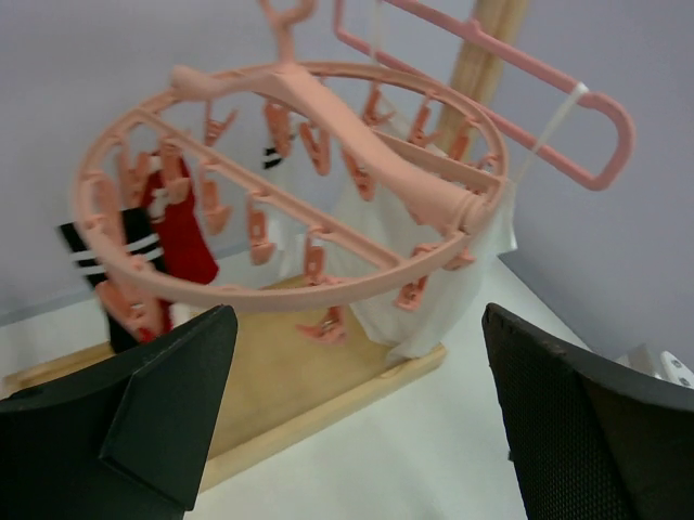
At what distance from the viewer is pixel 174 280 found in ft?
0.823

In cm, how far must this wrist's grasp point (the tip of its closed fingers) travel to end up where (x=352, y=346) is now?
56.3

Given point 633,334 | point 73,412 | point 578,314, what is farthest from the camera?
point 578,314

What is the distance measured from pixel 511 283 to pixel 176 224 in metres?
0.645

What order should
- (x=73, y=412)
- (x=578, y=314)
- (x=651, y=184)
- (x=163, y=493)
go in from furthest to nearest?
(x=578, y=314)
(x=651, y=184)
(x=163, y=493)
(x=73, y=412)

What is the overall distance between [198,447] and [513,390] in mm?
90

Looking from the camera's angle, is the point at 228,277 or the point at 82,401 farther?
the point at 228,277

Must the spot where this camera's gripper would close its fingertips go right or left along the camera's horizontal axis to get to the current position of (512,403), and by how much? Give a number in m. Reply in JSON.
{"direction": "right", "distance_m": 0.045}

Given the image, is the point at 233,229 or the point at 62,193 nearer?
the point at 62,193

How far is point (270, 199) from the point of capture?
296mm

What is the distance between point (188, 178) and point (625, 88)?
62.9 centimetres

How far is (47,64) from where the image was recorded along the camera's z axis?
0.470m

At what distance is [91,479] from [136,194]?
38.8 cm

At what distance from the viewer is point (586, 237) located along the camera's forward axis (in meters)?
0.748

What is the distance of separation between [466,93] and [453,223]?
22.5 cm

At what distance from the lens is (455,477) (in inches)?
22.99

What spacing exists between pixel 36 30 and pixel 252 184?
1.152 feet

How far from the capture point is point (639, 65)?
59.9 cm

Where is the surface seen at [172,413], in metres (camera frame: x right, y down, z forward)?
(-0.043, 0.037, 0.101)

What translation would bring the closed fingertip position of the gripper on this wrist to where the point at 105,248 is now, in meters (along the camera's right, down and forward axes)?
(-0.156, -0.027, 0.114)

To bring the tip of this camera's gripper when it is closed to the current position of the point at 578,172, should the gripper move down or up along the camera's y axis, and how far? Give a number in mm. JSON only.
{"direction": "up", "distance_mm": 94}

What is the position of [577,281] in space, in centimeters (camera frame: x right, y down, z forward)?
(42.1, 3.8, 78.8)

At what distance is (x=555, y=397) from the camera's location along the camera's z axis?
94mm

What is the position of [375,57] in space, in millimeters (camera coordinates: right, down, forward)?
(25, -220, 457)

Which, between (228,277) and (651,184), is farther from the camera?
(228,277)

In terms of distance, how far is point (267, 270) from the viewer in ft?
2.585

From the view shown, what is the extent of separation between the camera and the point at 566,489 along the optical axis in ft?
0.291
